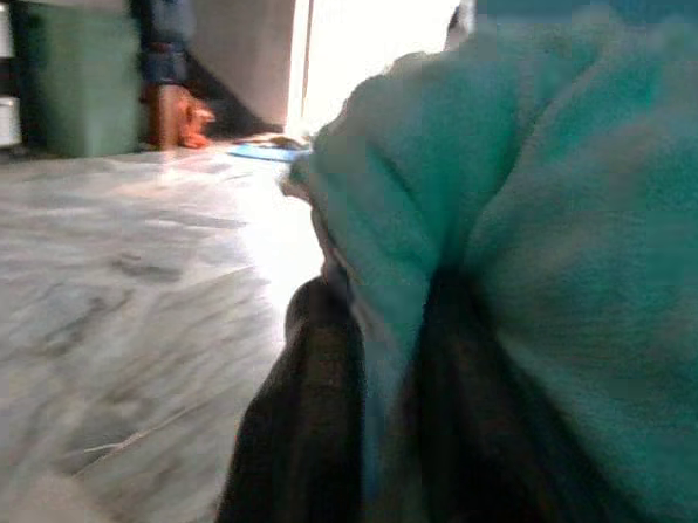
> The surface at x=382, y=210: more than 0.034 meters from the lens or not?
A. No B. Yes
B
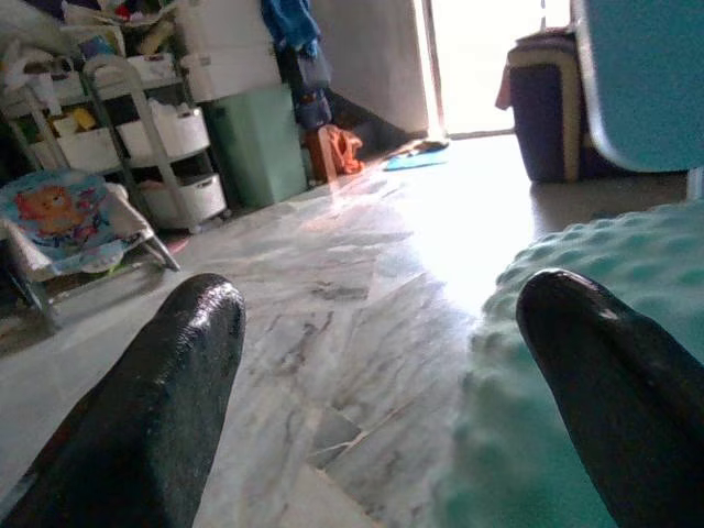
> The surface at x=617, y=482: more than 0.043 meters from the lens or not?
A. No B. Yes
B
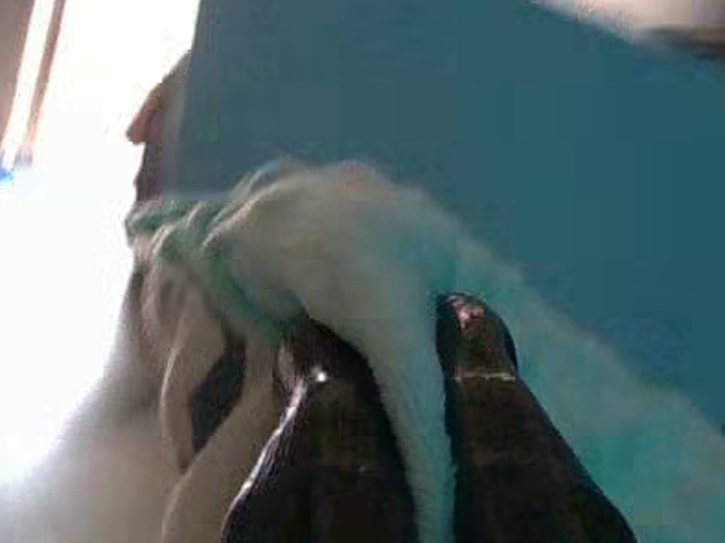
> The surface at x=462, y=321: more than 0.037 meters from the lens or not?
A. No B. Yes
B
